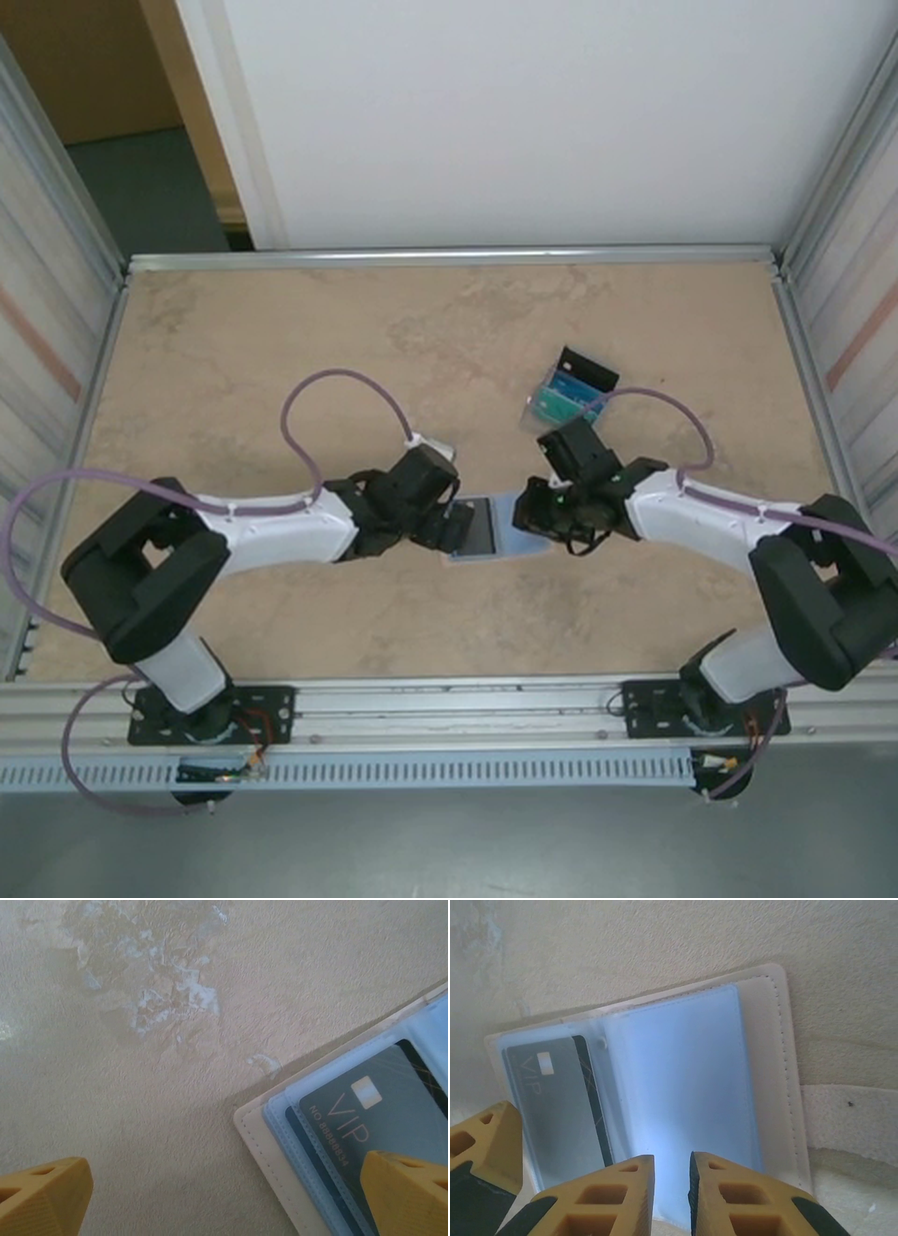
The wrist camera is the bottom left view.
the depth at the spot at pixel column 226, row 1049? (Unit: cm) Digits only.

12.2

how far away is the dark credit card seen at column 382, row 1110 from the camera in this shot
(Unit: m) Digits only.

0.105

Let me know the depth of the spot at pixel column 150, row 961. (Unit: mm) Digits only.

130

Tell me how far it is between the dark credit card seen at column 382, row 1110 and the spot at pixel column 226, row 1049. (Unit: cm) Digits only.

6.7

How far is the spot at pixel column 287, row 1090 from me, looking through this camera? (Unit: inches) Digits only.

4.2

